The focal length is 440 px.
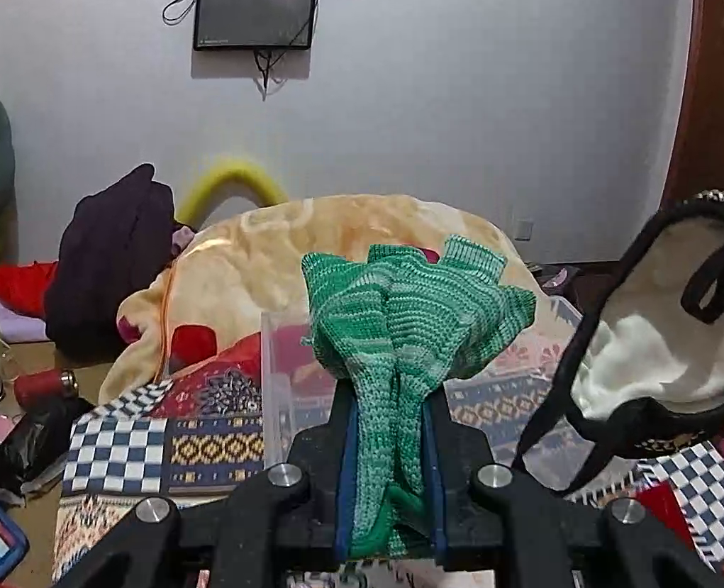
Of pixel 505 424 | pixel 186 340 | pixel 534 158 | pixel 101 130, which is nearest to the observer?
pixel 505 424

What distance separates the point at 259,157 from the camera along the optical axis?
149.2 centimetres

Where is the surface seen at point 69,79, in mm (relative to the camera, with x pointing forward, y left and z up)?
(1151, 1055, 741)

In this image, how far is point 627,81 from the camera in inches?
65.43

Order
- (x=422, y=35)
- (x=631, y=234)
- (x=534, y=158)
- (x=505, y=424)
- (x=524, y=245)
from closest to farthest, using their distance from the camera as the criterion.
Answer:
(x=505, y=424) < (x=422, y=35) < (x=534, y=158) < (x=524, y=245) < (x=631, y=234)

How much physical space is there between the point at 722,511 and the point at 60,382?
92.5 cm

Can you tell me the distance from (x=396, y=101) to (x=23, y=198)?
1.50 meters

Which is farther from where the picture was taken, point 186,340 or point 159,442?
point 186,340

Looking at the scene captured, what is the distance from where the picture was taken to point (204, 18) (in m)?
1.14

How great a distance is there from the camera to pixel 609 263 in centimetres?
219.8

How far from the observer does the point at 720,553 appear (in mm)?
193

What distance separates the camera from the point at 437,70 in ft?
4.84

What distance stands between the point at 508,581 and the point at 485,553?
0.01 metres

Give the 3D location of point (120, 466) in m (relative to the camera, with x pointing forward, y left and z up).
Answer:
(0.266, 0.178, -0.126)

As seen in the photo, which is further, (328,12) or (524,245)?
(524,245)

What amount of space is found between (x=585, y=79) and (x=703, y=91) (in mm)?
737

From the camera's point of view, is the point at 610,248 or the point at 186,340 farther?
the point at 610,248

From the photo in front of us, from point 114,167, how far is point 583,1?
6.722 feet

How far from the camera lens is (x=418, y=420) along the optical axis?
0.10 meters

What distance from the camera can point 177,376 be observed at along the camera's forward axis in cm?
48.3

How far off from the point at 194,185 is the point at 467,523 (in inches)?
63.15

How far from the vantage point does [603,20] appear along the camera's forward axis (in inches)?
58.14

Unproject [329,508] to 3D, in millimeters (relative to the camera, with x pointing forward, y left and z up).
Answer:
(70, 6, -38)
